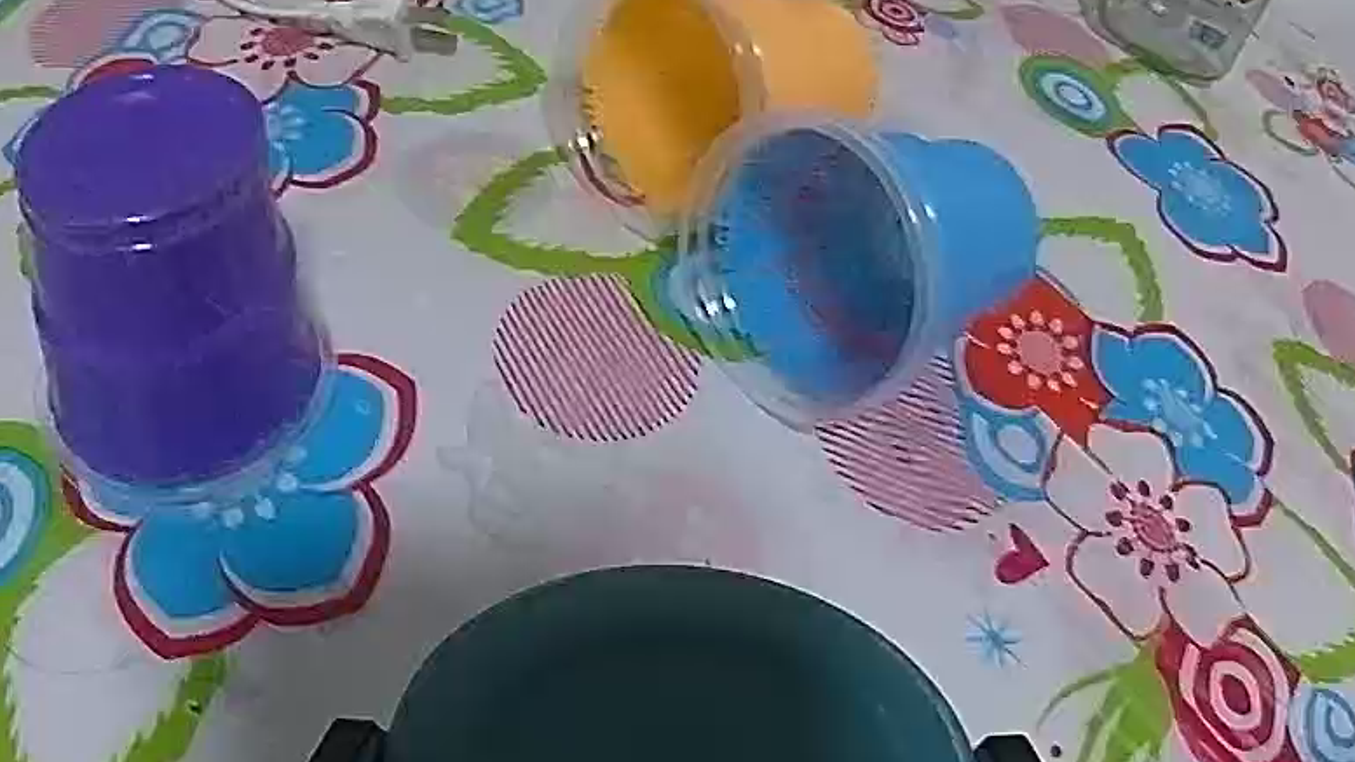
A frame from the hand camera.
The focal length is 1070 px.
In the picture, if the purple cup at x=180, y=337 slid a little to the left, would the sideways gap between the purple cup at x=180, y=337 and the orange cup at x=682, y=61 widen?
yes

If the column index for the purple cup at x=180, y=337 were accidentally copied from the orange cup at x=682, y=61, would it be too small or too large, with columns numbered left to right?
too large

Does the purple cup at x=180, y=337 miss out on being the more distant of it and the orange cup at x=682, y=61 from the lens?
yes

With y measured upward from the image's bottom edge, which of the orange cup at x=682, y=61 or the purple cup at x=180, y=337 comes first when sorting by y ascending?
the purple cup

